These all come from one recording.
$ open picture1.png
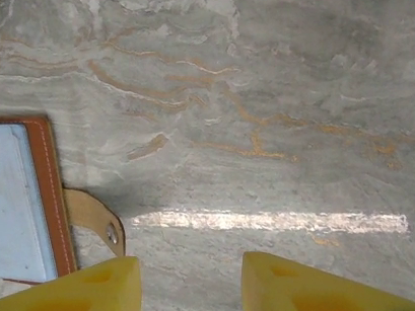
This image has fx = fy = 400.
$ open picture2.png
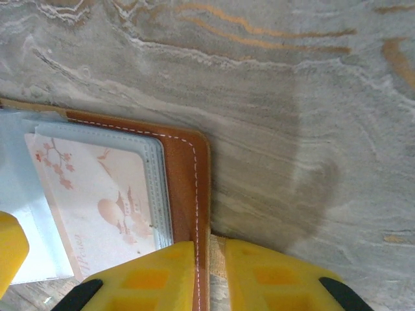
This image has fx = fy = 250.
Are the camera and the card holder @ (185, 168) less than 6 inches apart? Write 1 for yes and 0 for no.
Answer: 1
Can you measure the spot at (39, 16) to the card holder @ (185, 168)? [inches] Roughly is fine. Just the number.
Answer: 3
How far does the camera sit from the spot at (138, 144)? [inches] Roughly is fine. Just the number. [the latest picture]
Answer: 3
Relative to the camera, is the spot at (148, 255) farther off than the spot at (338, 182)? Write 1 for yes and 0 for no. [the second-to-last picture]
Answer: 1
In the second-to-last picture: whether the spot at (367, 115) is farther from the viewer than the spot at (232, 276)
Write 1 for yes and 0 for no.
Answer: 0
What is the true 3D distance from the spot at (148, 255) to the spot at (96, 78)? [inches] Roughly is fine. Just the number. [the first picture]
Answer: 4
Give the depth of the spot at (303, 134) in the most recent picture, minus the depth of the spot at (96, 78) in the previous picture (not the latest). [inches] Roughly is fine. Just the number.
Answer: -5
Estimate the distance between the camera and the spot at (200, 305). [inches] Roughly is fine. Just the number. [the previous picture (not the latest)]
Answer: 8
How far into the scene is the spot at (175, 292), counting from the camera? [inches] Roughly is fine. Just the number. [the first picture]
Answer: 8
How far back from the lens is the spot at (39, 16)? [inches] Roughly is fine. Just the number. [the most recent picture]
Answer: 3
